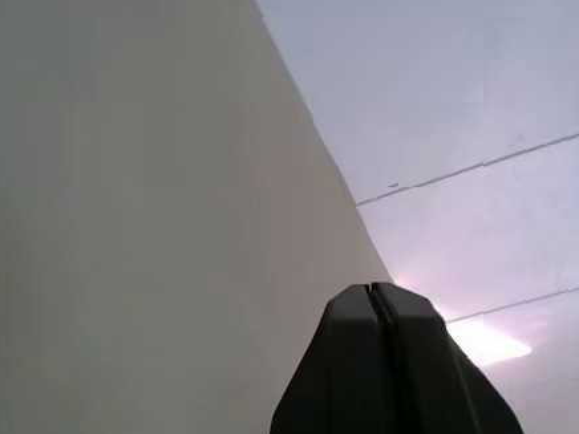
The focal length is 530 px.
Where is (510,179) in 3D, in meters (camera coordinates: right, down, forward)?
(0.344, -0.058, 0.797)

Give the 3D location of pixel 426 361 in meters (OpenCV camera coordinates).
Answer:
(0.018, 0.019, 0.066)

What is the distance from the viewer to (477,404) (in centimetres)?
6.2

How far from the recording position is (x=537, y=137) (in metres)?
0.750

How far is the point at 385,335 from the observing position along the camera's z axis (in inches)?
2.93

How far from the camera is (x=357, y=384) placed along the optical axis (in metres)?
0.066

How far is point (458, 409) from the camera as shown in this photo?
0.197ft

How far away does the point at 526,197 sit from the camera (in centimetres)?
81.4

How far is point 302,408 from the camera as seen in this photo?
66 millimetres

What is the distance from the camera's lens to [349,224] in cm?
77.0

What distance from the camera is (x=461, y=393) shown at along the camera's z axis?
0.062 metres
